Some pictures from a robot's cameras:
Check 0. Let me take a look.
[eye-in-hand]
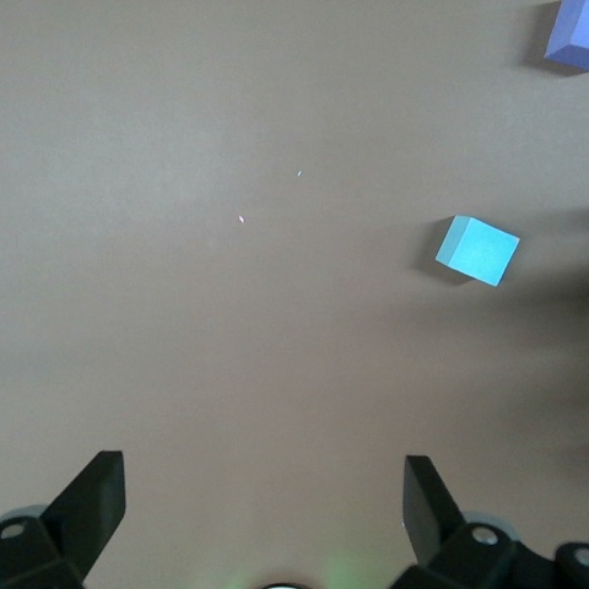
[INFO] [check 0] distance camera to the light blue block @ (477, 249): 0.526 metres
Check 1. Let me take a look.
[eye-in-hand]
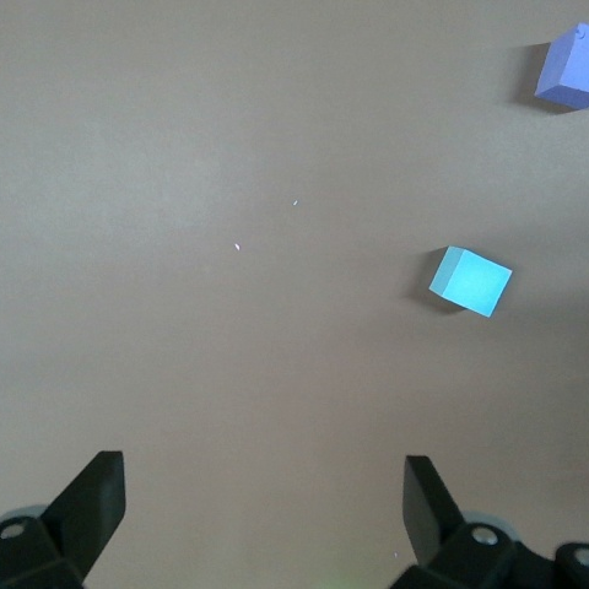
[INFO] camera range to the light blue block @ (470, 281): 0.533 metres
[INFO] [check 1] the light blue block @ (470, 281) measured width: 0.080 metres
